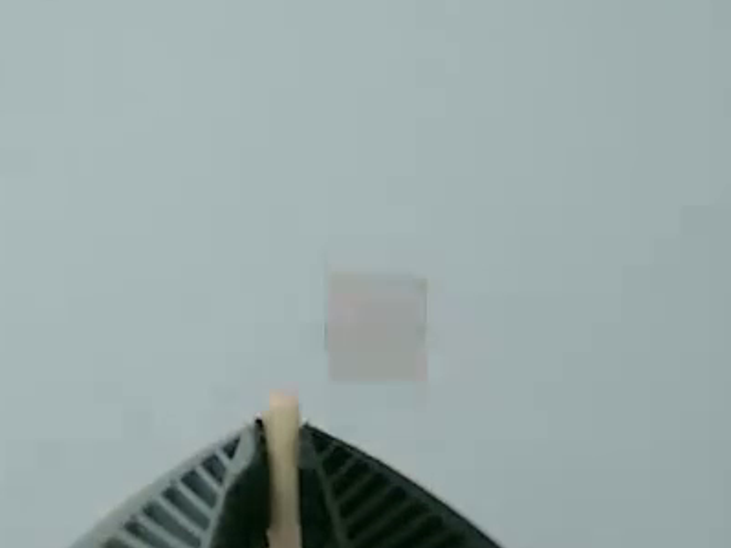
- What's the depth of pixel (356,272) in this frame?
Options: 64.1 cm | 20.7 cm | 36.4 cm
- 36.4 cm
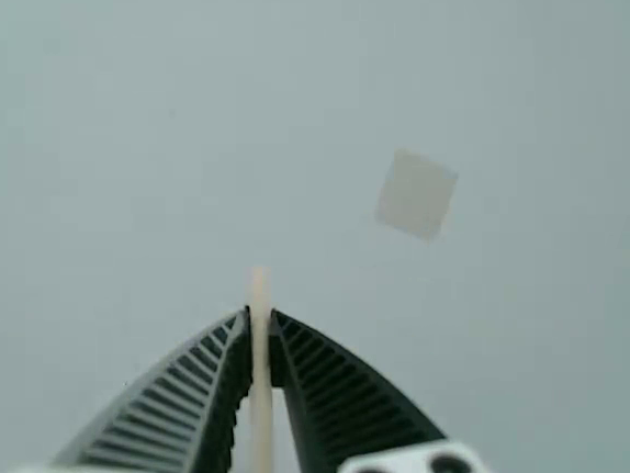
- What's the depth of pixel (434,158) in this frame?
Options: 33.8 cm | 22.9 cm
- 33.8 cm
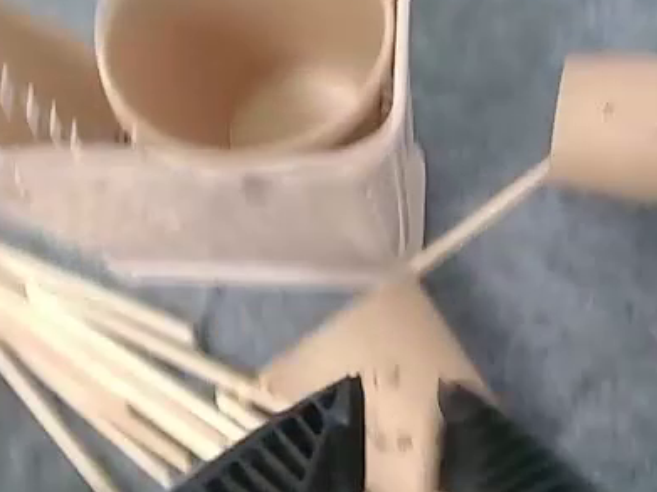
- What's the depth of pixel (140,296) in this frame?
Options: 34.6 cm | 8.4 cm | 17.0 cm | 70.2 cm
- 34.6 cm
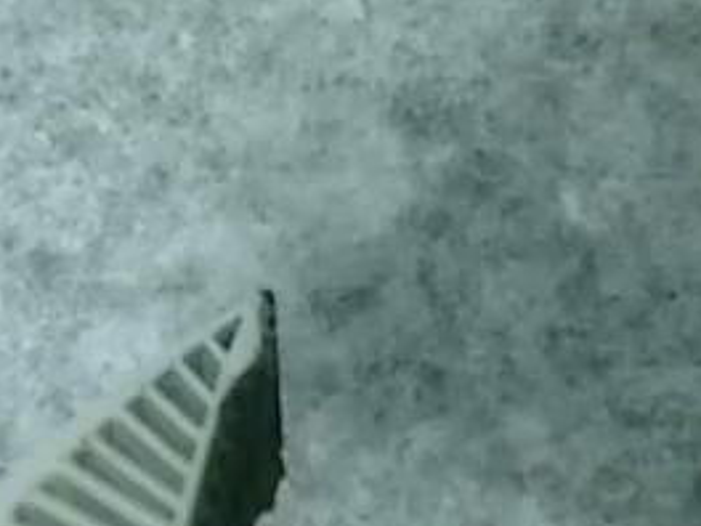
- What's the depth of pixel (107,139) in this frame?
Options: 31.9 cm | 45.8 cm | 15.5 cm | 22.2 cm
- 15.5 cm
